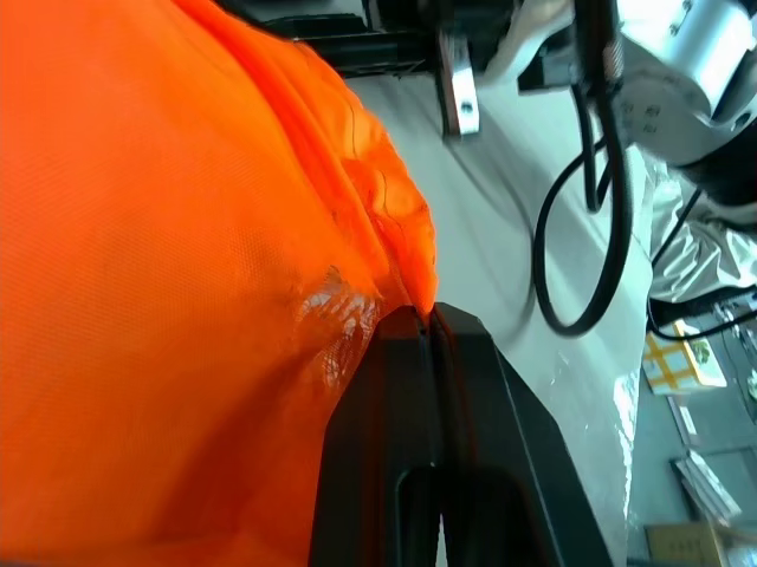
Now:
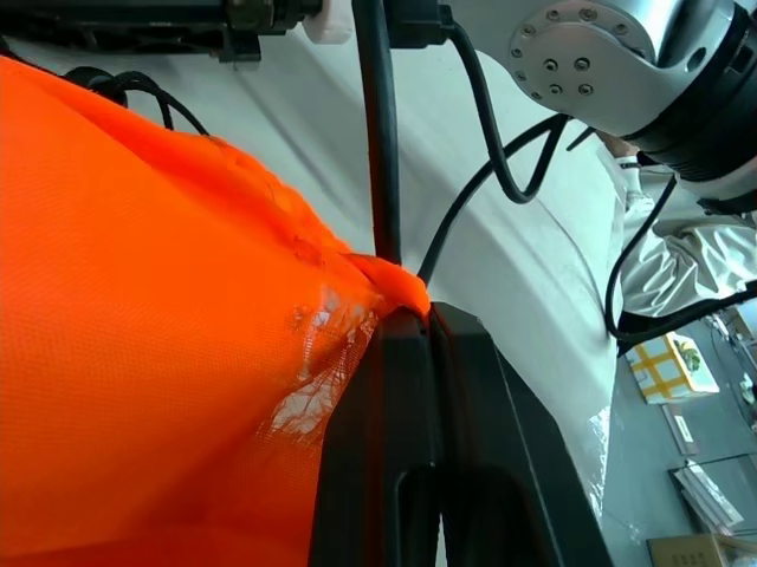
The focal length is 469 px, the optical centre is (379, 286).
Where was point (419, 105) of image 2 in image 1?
hidden
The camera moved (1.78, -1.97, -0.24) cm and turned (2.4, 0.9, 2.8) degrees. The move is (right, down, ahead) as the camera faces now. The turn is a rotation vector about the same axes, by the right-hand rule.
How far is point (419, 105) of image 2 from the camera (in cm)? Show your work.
Same point in image 1: hidden, so can't triangulate
Depth ≈ 29.0 cm
